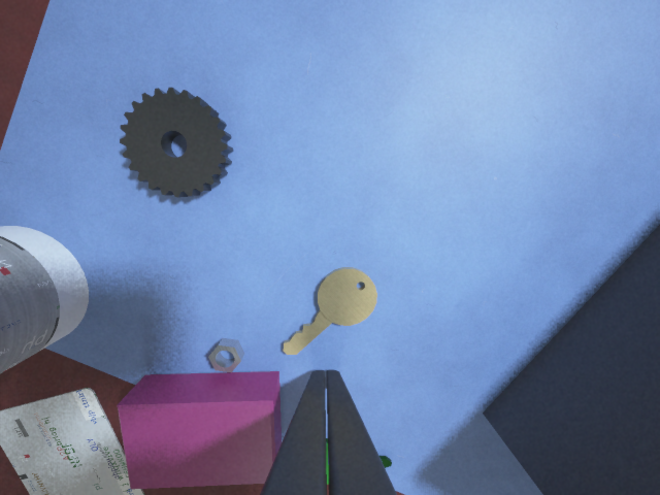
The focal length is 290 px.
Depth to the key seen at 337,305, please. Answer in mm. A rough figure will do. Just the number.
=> 132
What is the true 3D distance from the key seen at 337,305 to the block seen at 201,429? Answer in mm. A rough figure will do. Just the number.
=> 76
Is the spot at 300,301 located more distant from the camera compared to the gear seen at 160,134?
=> yes
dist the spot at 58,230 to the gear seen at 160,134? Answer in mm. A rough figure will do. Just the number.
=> 64
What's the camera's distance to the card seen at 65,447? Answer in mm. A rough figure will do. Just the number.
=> 145
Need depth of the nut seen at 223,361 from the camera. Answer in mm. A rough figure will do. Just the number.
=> 136
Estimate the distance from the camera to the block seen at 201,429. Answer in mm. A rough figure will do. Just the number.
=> 120
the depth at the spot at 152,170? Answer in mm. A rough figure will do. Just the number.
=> 112
